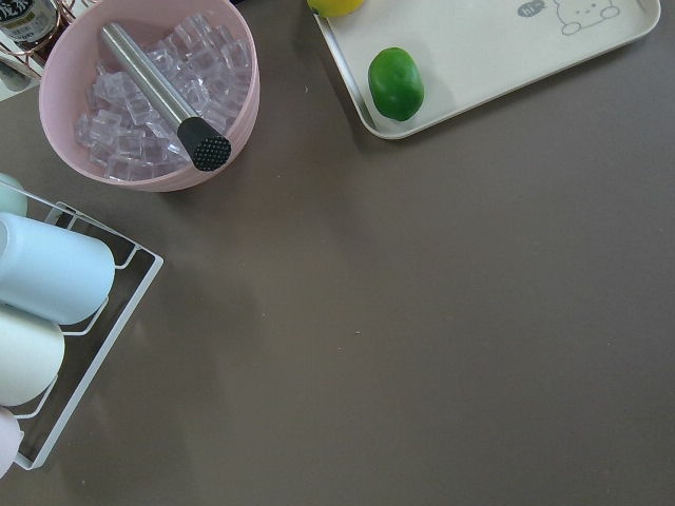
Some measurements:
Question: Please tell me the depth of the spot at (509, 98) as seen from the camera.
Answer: 478 millimeters

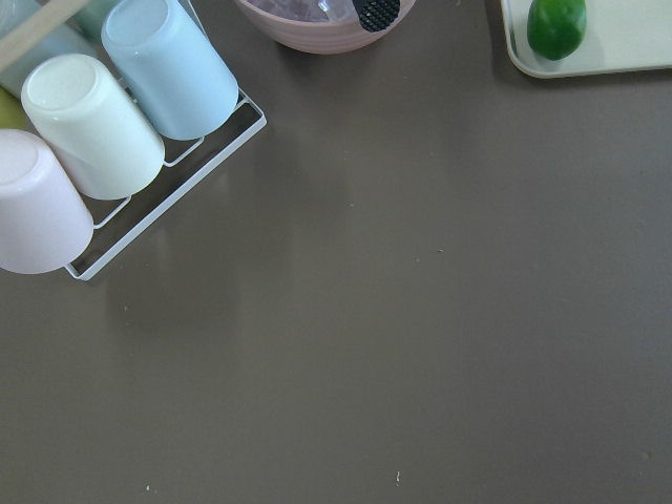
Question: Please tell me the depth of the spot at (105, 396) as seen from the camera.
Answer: 425 millimeters

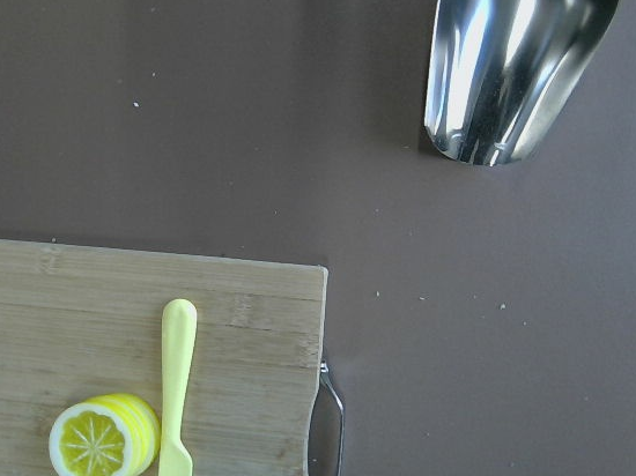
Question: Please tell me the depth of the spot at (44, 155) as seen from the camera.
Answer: 365 millimeters

